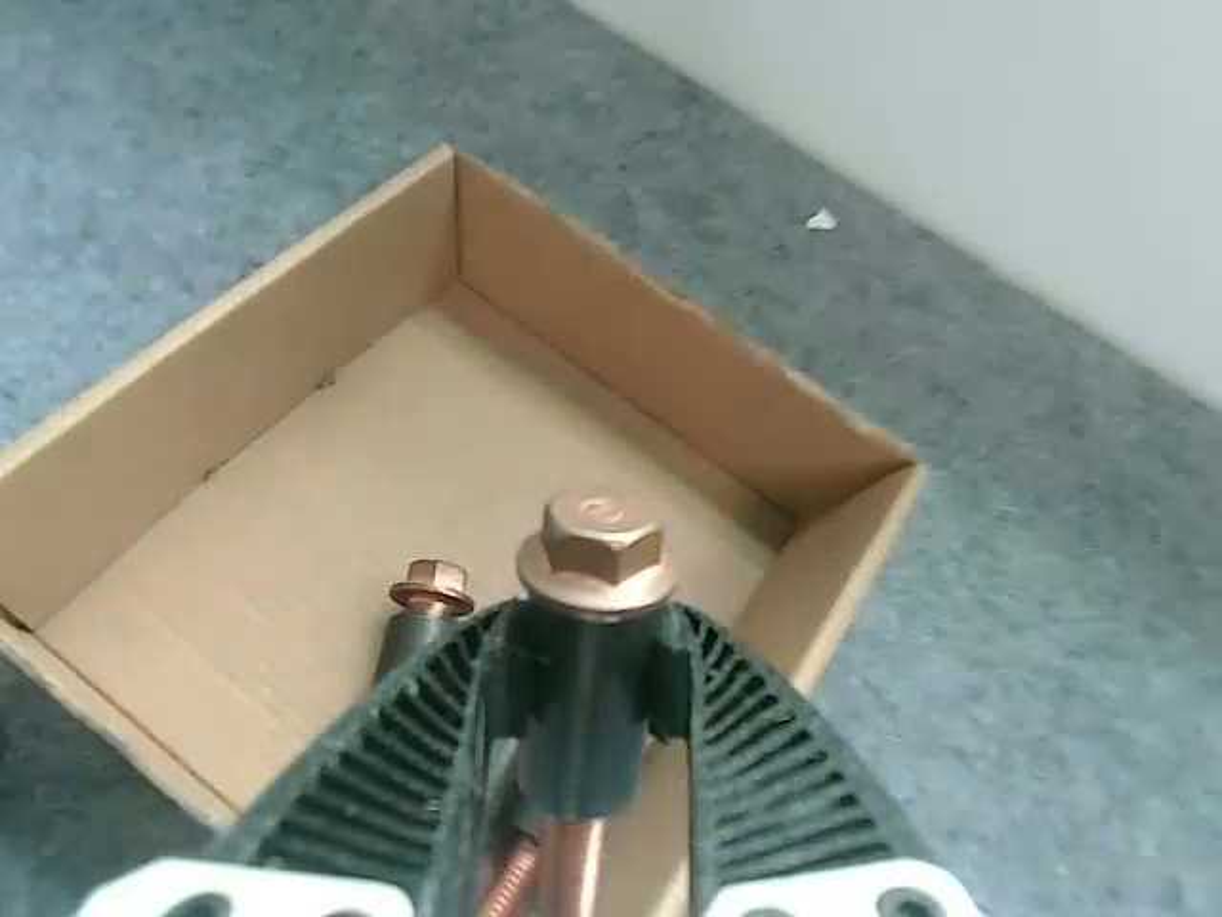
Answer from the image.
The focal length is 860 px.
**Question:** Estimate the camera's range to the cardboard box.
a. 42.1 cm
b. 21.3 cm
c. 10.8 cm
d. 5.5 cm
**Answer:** b.

